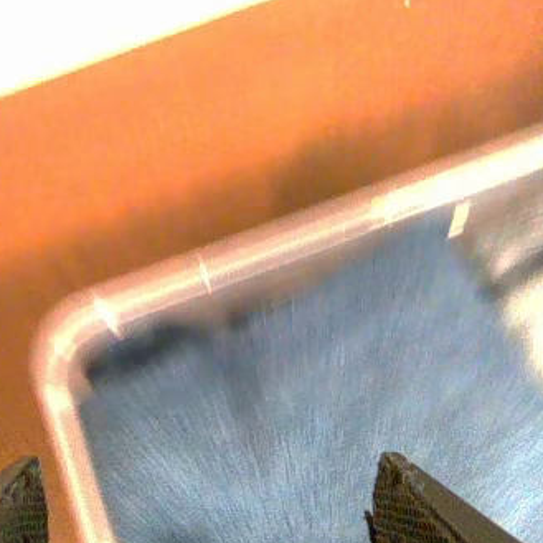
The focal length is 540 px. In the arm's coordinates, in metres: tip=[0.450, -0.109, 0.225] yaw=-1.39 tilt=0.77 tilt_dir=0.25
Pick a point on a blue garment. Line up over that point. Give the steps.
Blue garment: pixel (243, 416)
Spot straight below the gripper: (231, 472)
Error right in the picture ≈ 0.005 m
Error up in the picture ≈ 0.020 m
Picture right, in the arm's axes = (cos(yaw), sin(yaw)) = (cos(-1.39), sin(-1.39)) = (0.180, -0.984)
Picture up, in the arm's axes = (-sin(yaw), cos(yaw)) = (0.984, 0.180)
Move = error right × picture right + error up × picture up = 0.005 × (0.180, -0.984) + 0.020 × (0.984, 0.180) = (0.021, -0.001) m
New position = tip + move = (0.450, -0.109) + (0.021, -0.001) = (0.471, -0.110) m
Length of the move = √(0.021² + (-0.001)²) = 0.021 m
Lined up already (within 0.02 m)? 0.021 ≥ 0.02, so no
